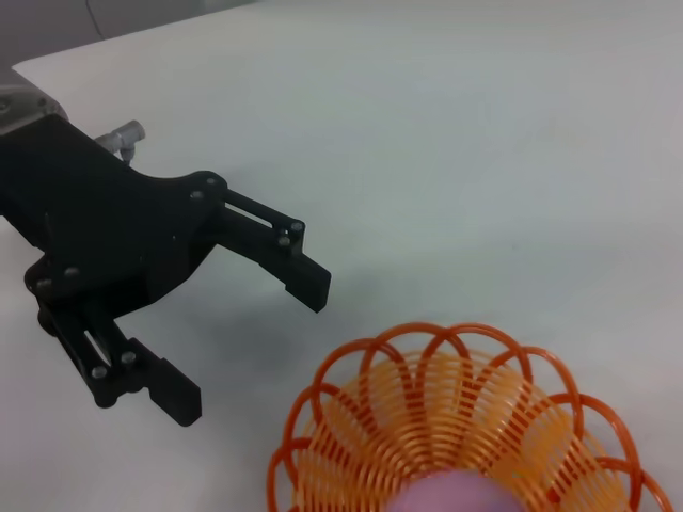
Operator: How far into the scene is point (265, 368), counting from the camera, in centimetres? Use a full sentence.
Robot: The camera is separated from point (265, 368) by 32.1 cm.
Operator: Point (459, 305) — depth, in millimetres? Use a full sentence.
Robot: The depth of point (459, 305) is 331 mm.
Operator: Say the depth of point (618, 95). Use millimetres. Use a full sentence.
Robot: Point (618, 95) has a depth from the camera of 443 mm.
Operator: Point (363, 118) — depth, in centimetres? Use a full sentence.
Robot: The depth of point (363, 118) is 46.9 cm.
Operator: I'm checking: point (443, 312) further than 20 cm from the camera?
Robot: yes
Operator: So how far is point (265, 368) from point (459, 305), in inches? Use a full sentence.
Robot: As the crow flies, point (265, 368) to point (459, 305) is 4.1 in.
